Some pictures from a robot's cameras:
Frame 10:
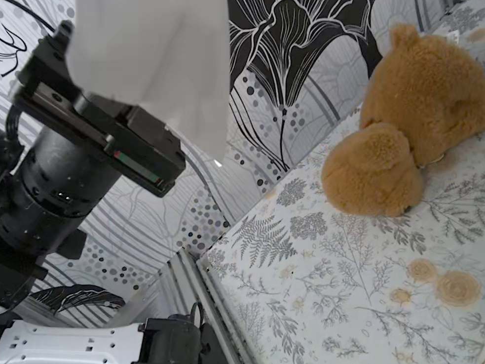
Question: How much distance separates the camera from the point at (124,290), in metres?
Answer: 0.721

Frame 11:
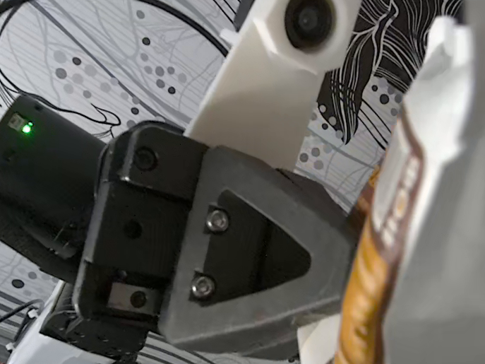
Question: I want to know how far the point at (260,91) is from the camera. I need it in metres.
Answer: 0.199

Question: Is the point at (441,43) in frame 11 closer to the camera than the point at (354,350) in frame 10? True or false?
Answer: true

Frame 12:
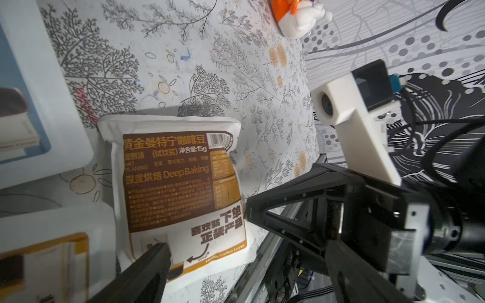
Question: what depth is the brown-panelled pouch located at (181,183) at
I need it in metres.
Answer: 0.111

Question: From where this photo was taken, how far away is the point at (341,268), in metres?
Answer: 0.079

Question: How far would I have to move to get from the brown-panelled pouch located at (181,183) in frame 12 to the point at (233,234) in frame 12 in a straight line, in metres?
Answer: 0.056

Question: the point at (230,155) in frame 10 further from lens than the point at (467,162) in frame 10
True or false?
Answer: true

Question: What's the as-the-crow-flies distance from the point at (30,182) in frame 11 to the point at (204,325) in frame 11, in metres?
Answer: 0.116

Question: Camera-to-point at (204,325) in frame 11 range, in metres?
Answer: 0.154

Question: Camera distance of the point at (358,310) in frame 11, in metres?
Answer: 0.073

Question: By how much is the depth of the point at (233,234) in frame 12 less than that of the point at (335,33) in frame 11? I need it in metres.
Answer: 0.058

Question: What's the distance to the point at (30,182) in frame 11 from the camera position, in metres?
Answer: 0.228

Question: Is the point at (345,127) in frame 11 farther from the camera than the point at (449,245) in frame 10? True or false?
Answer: true

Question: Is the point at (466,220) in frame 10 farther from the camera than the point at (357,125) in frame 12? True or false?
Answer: true

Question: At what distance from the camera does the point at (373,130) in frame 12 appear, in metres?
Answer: 0.126

